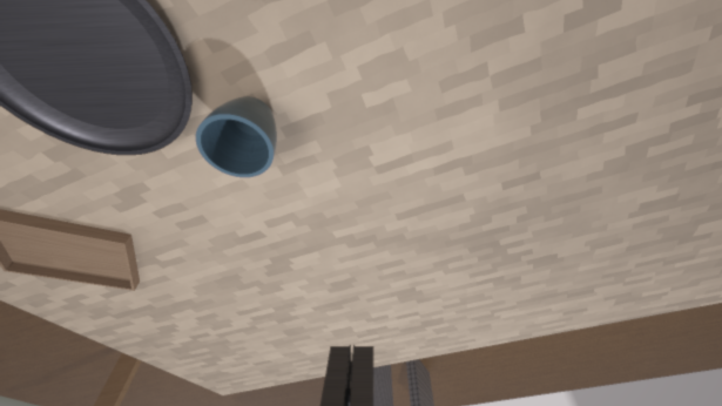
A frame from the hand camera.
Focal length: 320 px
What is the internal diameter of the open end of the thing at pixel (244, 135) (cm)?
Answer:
4.2 centimetres
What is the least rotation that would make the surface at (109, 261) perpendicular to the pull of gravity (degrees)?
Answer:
0°
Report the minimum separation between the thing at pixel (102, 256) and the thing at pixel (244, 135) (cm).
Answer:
17.6 centimetres
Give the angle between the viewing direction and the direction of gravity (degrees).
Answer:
43°
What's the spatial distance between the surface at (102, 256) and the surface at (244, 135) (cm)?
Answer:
23.9 centimetres
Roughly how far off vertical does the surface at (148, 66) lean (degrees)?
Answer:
90°
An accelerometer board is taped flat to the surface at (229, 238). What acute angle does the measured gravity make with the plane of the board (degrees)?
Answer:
90°
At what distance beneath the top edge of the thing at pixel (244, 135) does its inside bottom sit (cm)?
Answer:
4.1 centimetres
